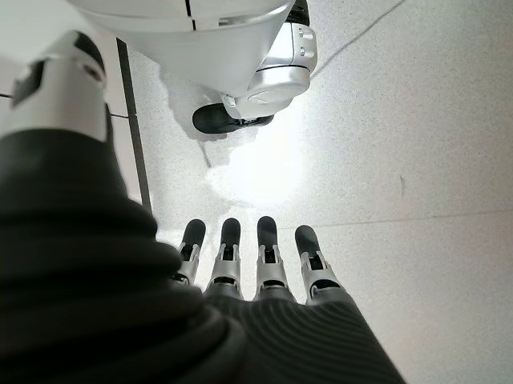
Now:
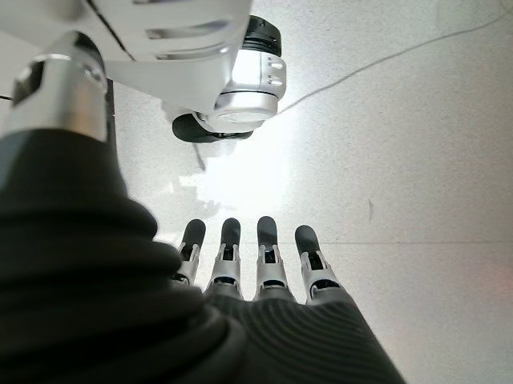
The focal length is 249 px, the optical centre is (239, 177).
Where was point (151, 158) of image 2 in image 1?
[175, 153]
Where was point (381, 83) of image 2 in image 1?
[404, 51]
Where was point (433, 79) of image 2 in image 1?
[459, 41]
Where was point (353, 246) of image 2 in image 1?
[386, 224]
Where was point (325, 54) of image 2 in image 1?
[342, 27]
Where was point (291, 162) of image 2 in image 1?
[315, 144]
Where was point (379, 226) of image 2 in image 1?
[413, 202]
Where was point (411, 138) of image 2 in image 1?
[441, 106]
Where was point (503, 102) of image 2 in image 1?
out of view
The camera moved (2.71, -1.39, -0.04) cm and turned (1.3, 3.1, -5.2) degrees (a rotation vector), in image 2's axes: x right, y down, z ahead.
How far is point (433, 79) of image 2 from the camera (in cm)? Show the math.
Match in image 1: (459, 41)
Lens distortion: too large to triangulate
Depth ≈ 62.0 cm
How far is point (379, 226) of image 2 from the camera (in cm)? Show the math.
Match in image 1: (413, 202)
Lens distortion: too large to triangulate
Depth ≈ 66.1 cm
